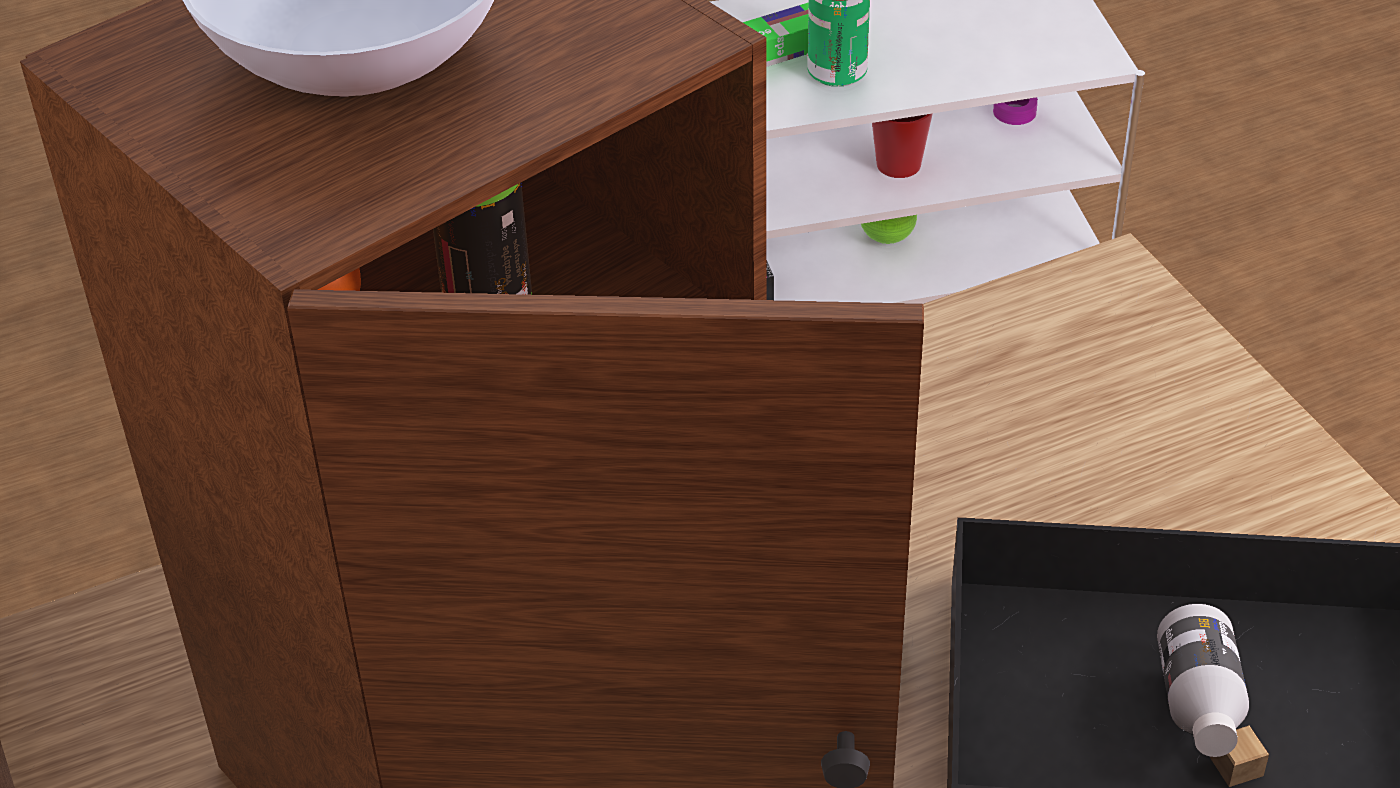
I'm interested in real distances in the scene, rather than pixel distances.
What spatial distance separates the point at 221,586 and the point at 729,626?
380 millimetres

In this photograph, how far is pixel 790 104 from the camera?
241.8 cm

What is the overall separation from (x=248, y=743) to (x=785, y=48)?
3.910 ft

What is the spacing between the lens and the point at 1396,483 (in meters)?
2.967

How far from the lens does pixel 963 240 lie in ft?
8.796

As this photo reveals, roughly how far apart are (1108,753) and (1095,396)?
39.0 centimetres

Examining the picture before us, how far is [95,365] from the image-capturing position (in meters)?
3.192

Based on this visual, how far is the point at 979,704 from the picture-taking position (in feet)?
5.490

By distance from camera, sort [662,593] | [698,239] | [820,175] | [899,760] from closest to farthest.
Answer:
[662,593]
[698,239]
[899,760]
[820,175]

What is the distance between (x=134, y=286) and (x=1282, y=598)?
3.117 feet

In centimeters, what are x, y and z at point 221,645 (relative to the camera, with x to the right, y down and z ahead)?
(-32.1, 16.9, 147.3)

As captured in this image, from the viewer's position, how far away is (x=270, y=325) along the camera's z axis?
43.25 inches

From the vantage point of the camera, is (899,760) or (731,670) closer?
(731,670)

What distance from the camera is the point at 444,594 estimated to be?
1.195 metres

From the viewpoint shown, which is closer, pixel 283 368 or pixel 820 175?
pixel 283 368

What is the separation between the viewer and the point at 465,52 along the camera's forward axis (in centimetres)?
120.8

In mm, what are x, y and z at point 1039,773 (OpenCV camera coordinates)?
(251, 281, 1626)
